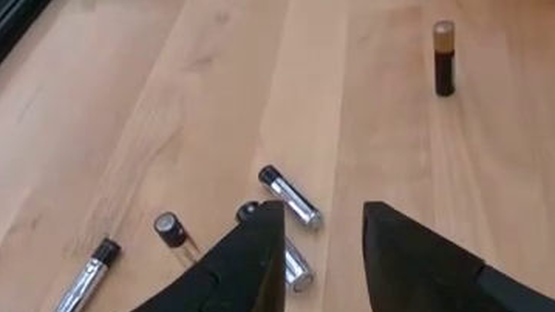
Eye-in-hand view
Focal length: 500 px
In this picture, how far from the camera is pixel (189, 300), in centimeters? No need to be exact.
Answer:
About 6 centimeters
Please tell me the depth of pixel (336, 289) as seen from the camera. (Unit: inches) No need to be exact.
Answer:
About 8 inches
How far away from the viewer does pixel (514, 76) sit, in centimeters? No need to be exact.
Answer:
About 26 centimeters
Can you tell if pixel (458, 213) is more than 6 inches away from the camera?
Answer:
Yes
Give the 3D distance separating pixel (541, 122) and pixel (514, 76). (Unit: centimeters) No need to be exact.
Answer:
About 4 centimeters
